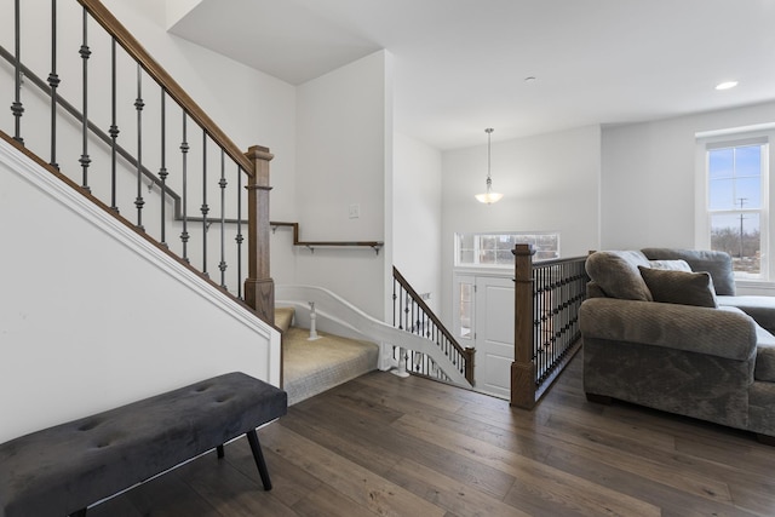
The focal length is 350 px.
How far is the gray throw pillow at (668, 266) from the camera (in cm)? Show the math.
Opposite edges: (649, 262), (690, 266)
True size ≈ 37.4 cm
Apparent size = √((690 − 649)² + (266 − 262)²) = 41 px
Distance = focal length × true size ÷ apparent size = 350 × 37.4 ÷ 41 = 319.3 cm
